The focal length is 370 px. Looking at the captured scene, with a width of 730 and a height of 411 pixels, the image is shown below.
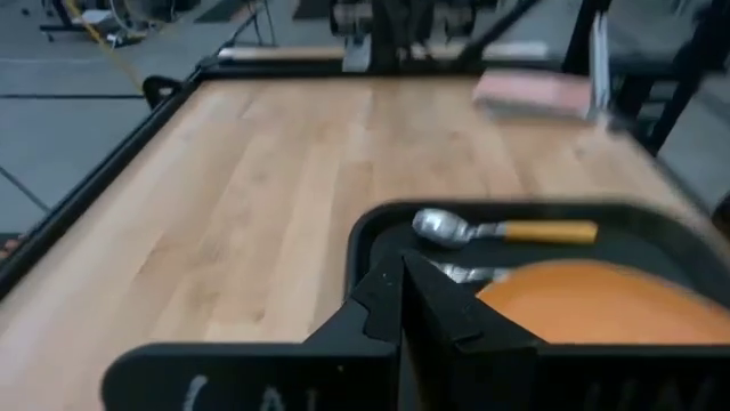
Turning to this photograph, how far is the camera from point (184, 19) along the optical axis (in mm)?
4147

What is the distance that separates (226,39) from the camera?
11.695 feet

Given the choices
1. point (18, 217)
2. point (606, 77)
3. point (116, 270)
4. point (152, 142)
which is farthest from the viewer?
point (18, 217)

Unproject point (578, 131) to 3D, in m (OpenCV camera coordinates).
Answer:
(0.317, -0.116, 0.552)

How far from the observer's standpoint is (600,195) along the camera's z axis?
44.0cm

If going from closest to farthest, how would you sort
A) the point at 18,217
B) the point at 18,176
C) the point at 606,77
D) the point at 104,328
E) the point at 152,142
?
1. the point at 104,328
2. the point at 152,142
3. the point at 606,77
4. the point at 18,217
5. the point at 18,176

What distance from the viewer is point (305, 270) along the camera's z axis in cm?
36.9

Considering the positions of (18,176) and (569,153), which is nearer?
(569,153)

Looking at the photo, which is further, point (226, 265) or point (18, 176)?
point (18, 176)

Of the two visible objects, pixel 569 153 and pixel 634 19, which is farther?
pixel 634 19

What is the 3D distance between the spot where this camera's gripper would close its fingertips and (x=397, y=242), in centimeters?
28.3

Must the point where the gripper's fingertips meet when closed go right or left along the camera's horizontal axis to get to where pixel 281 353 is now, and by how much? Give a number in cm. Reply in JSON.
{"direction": "left", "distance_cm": 1.8}

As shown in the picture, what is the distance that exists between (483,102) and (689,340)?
43.9cm

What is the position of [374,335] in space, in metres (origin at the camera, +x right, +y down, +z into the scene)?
(0.001, 0.021, 0.061)

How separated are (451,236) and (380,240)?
0.074 meters

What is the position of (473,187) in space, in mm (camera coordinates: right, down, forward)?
(131, -26, 457)

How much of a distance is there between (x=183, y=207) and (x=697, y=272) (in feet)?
1.809

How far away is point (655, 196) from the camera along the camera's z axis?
0.435 meters

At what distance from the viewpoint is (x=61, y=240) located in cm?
40.9

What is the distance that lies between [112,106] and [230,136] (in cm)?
264.4

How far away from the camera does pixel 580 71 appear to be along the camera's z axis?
0.685 m

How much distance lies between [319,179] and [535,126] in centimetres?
34.4

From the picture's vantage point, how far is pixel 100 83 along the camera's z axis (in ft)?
9.432

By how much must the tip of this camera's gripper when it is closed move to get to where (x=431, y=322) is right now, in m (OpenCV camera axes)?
(0.002, 0.003, -0.038)

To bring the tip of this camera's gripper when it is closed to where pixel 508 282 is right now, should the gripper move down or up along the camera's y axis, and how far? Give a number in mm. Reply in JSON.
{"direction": "down", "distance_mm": 44}

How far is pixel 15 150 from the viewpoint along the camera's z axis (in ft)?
7.155

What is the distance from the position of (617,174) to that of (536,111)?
17.0 cm
